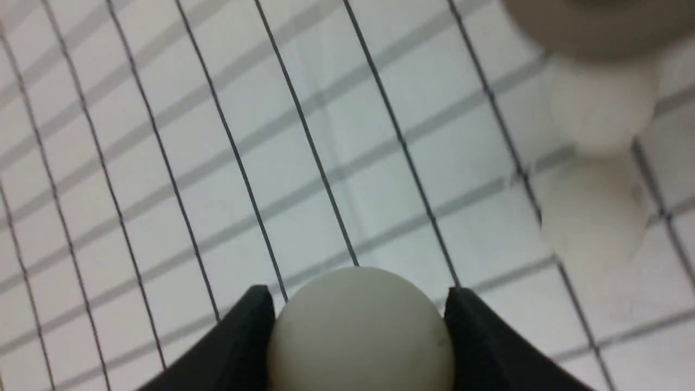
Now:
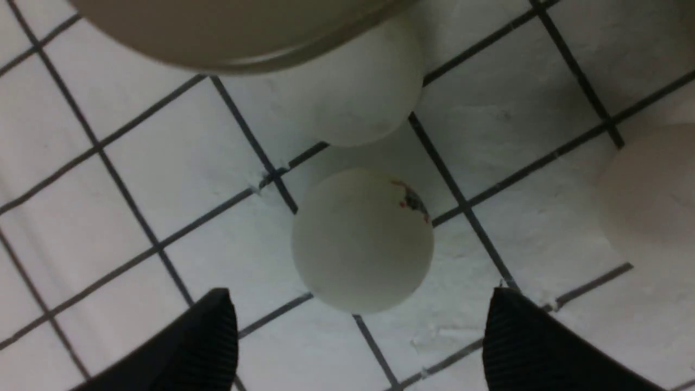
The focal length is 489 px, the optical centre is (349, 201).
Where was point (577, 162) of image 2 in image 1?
out of view
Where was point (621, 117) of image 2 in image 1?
out of view
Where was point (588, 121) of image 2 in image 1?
out of view
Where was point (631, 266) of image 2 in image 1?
out of view
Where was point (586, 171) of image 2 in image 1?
out of view
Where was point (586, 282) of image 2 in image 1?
out of view
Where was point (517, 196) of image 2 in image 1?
out of view
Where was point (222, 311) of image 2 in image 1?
on the gripper
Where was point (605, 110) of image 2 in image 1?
out of view
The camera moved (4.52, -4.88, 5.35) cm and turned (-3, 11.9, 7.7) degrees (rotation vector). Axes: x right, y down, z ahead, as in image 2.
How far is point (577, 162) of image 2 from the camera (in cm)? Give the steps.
Match in image 1: out of view, so can't triangulate
Depth ≈ 14.4 cm
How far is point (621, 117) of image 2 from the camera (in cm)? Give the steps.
Match in image 1: out of view, so can't triangulate
Depth ≈ 14.2 cm
